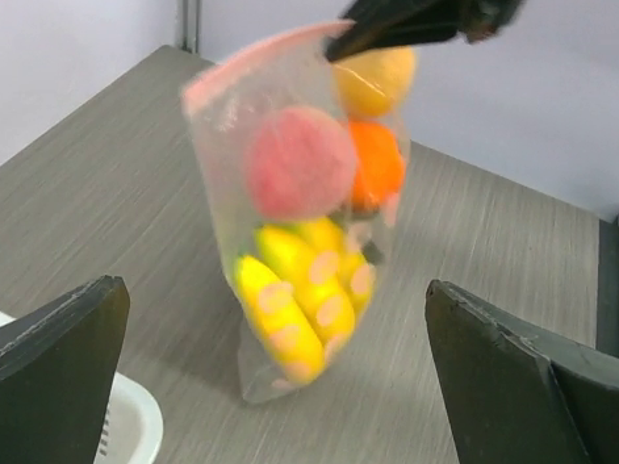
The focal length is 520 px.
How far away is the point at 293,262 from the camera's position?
0.348 m

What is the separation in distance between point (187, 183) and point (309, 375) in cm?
32.2

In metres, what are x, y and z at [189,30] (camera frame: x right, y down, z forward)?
(-0.195, -0.327, 0.825)

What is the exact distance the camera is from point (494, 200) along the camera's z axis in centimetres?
70.7

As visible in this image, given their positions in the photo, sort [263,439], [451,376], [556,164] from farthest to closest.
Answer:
1. [556,164]
2. [263,439]
3. [451,376]

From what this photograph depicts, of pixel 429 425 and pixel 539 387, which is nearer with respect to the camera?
pixel 539 387

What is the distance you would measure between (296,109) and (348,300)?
0.513ft

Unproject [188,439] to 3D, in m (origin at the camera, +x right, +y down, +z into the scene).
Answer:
(-0.102, 0.176, 0.432)

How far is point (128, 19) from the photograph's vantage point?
70.2cm

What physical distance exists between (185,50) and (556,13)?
1.818 ft

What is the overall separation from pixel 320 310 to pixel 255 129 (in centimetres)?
14.4

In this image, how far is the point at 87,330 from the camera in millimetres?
116

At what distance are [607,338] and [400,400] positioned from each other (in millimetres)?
279

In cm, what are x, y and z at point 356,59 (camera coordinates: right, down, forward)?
(3.0, -11.0, 33.1)

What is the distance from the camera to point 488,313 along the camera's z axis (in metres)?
0.114

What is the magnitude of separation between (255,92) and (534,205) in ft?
1.790

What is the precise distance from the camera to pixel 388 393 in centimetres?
49.4

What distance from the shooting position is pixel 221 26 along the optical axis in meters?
0.813

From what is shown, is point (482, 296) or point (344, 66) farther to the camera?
point (482, 296)

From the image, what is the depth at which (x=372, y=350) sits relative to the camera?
1.711ft

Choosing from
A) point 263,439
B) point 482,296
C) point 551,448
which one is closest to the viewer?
point 551,448

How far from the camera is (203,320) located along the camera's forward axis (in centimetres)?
50.8

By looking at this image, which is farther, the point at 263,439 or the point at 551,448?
the point at 263,439
